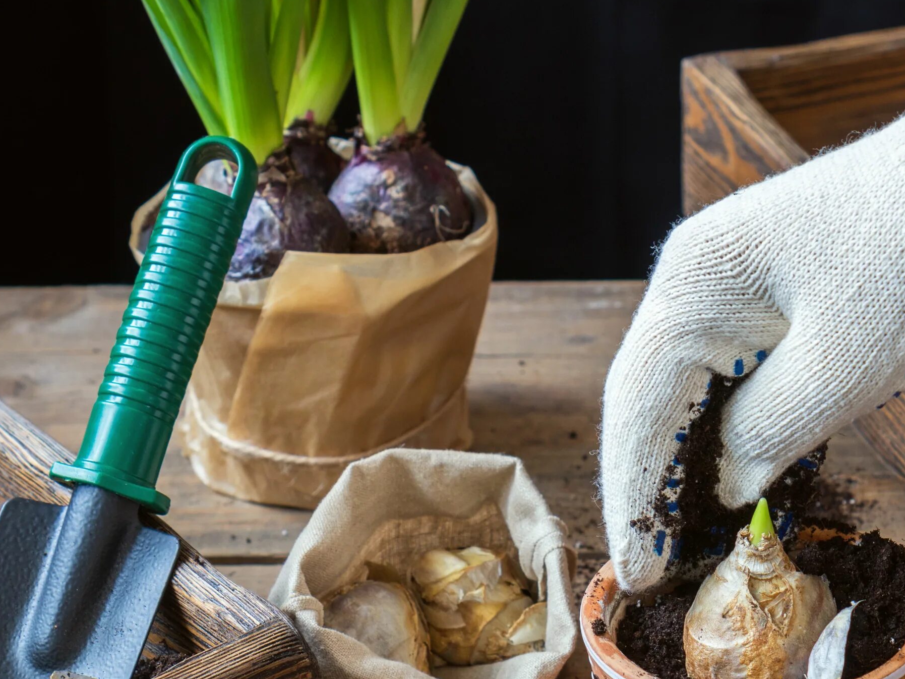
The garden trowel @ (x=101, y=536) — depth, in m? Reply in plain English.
The garden trowel @ (x=101, y=536) has a depth from the camera of 0.670 meters.
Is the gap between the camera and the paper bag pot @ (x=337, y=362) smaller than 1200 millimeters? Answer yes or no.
yes
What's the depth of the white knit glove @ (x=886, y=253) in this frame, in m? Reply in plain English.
In this image, the depth of the white knit glove @ (x=886, y=253) is roughly 0.600 meters.
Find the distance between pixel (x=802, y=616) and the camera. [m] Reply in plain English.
The range from the camera to pixel (x=802, y=616) is 0.604 meters.
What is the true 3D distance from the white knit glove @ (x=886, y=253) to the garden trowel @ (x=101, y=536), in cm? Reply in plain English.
The straight-line distance between the white knit glove @ (x=886, y=253) and the garden trowel @ (x=101, y=536) is 26.5 centimeters.
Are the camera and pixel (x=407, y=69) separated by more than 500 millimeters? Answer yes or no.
yes
